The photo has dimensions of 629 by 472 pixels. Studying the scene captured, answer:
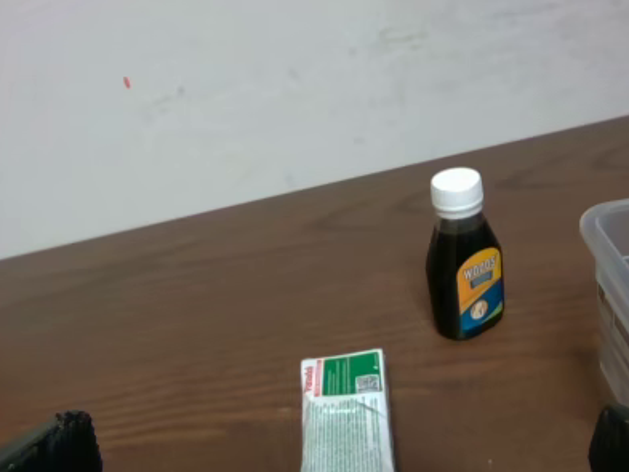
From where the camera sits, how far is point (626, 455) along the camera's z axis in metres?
0.080

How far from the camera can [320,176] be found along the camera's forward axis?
0.619m

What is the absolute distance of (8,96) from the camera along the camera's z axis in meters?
0.572

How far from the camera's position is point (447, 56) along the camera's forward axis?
0.554 metres

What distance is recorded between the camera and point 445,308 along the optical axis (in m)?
0.333

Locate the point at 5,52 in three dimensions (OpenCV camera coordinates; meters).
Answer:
(-0.320, -0.191, 0.551)

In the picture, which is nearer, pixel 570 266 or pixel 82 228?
pixel 570 266

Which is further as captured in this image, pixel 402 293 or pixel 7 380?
pixel 7 380

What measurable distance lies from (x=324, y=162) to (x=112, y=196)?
255 mm

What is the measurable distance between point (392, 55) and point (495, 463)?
0.426m

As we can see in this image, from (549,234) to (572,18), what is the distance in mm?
262

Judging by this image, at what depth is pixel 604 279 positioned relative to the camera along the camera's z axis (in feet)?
0.764

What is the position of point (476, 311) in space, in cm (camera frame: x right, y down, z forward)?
(10.4, 4.8, 33.0)

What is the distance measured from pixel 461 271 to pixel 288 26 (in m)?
0.346

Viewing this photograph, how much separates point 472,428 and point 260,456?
0.124 metres

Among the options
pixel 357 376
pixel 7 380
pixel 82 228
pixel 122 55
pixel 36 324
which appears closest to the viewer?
pixel 357 376

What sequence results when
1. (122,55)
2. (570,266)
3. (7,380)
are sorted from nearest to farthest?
(570,266)
(7,380)
(122,55)

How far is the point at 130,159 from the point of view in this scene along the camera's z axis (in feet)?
1.992

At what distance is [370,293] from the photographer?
416mm

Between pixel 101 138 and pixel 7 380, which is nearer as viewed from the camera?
pixel 7 380

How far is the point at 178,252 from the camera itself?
56.4 cm

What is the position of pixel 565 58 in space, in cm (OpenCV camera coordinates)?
(27.2, -19.2, 55.6)

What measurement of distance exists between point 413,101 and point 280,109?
147 millimetres
